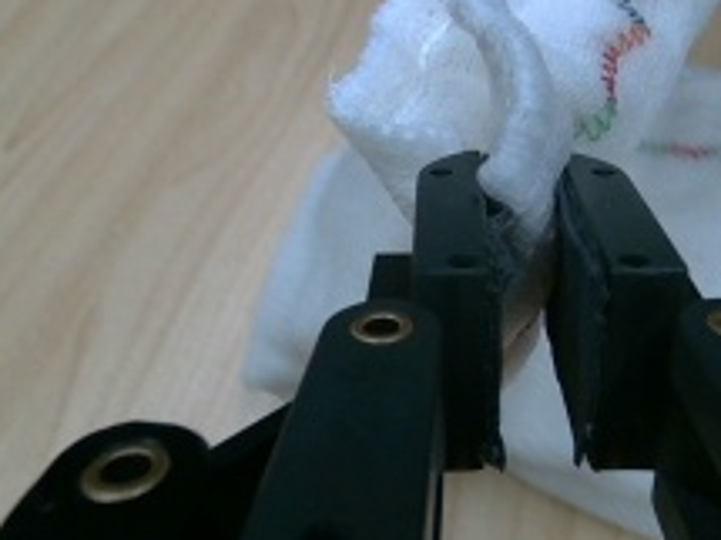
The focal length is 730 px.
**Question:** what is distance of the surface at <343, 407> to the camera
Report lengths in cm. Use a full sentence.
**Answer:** The distance from the camera to the surface at <343, 407> is 6.4 cm.

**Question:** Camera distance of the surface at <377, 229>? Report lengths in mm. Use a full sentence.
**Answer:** The distance between the lens and the surface at <377, 229> is 200 mm.

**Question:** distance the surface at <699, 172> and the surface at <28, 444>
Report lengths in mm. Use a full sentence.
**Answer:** The surface at <28, 444> lies at a distance from the surface at <699, 172> of about 187 mm.

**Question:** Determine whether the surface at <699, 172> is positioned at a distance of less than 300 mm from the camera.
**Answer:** yes

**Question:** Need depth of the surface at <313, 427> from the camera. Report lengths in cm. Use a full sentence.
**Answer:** Seen from the camera, the surface at <313, 427> lies at a depth of 6.2 cm.

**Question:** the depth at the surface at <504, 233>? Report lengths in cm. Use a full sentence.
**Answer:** The surface at <504, 233> sits 9.4 cm from the camera.

